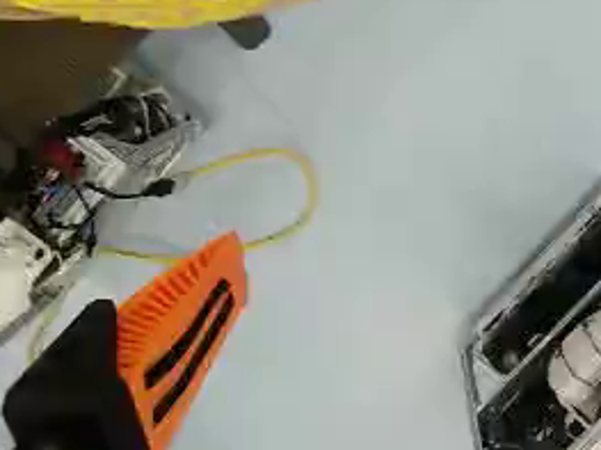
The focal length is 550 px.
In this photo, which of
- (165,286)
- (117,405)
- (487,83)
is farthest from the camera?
(487,83)

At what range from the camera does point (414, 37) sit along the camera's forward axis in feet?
3.584

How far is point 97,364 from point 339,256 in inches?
45.52

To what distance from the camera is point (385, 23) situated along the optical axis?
1.094 m

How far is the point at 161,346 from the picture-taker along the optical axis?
0.150 meters

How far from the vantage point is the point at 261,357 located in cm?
139.8

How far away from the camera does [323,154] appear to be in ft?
3.988

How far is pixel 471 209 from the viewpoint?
119.8cm

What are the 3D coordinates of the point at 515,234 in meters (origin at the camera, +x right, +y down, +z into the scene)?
(0.484, 0.032, 1.197)

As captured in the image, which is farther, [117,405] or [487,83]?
[487,83]

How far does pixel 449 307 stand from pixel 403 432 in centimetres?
34.4

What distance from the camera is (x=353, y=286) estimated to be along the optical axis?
4.289 ft

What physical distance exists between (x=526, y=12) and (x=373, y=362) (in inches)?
34.66

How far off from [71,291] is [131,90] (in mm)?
504

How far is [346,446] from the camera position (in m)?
1.445

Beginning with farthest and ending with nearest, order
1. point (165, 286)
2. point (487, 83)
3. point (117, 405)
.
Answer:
point (487, 83)
point (165, 286)
point (117, 405)

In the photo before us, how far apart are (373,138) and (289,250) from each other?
0.317m

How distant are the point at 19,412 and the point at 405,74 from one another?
108.6 cm

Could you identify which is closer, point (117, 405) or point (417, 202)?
point (117, 405)

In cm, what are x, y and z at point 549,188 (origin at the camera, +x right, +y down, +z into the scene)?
(54.8, -7.0, 113.7)

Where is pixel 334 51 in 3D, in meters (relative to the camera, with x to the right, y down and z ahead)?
(0.066, -0.360, 1.133)

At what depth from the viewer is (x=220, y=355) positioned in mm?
1411

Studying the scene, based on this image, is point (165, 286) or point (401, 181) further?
point (401, 181)
